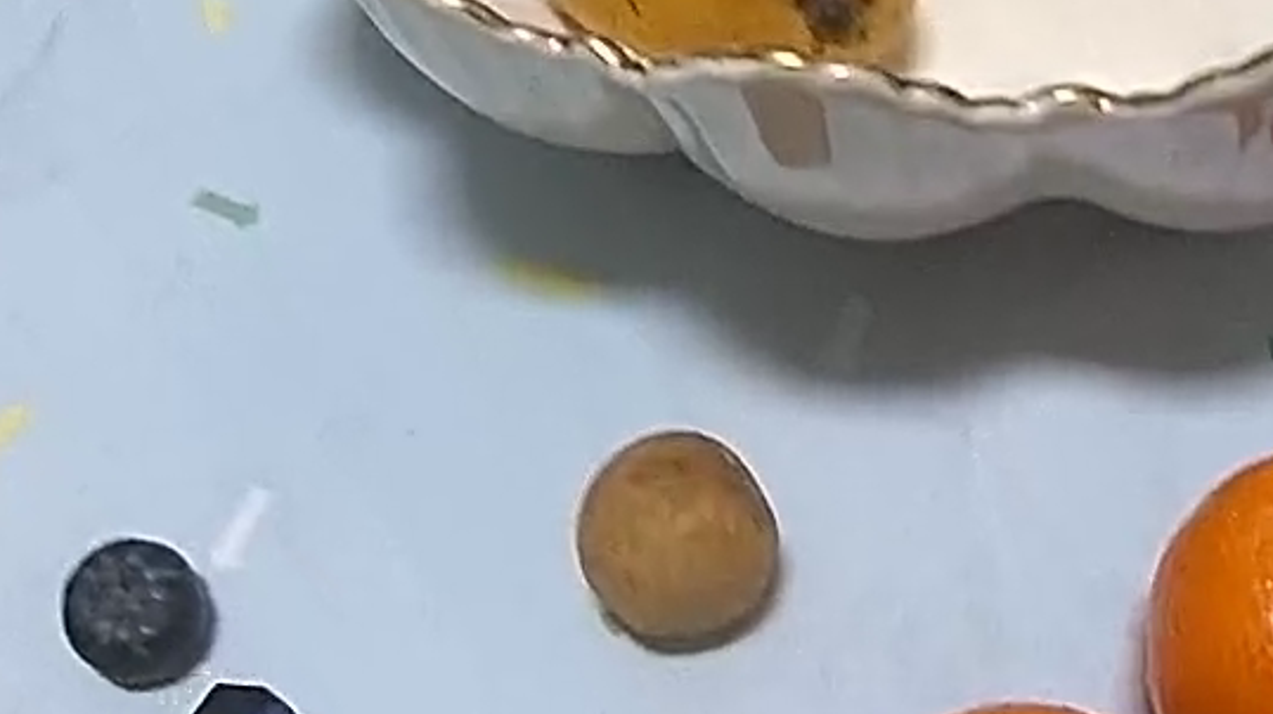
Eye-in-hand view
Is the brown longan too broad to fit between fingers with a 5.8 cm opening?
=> No
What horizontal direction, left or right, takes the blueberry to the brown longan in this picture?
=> Right
